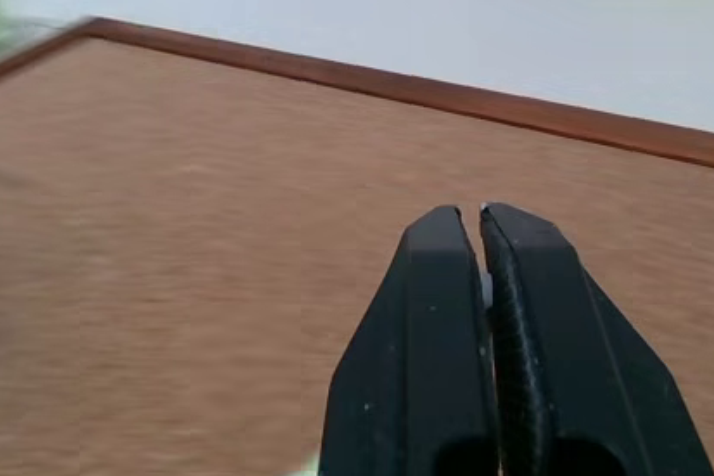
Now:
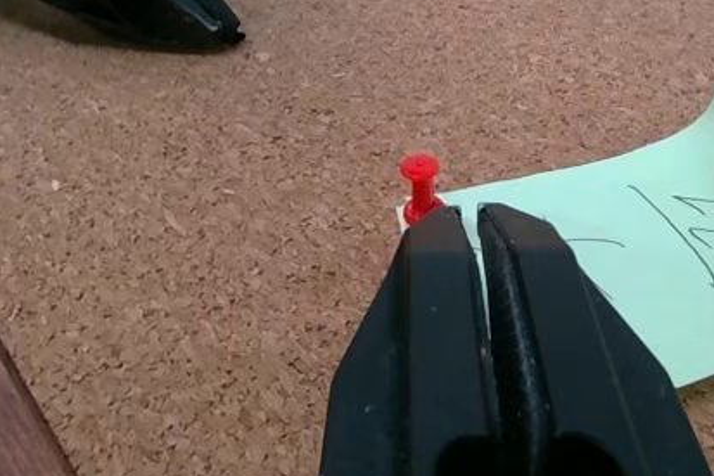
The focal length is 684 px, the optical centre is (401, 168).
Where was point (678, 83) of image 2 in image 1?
hidden
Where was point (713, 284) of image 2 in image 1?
out of view
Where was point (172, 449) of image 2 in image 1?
out of view
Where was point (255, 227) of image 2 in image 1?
out of view
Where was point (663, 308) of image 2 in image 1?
out of view
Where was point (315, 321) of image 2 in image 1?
out of view
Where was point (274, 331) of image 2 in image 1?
out of view
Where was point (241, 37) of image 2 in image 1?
out of view
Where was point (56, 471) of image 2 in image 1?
out of view
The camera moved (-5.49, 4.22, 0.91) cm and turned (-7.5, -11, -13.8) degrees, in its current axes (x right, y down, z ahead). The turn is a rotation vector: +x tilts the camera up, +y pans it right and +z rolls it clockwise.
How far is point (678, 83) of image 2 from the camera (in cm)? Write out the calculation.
In image 1: hidden, so can't triangulate
Depth by eye ≈ 16.1 cm
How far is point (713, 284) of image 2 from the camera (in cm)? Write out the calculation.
In image 1: out of view, so can't triangulate
Depth by eye ≈ 11.1 cm
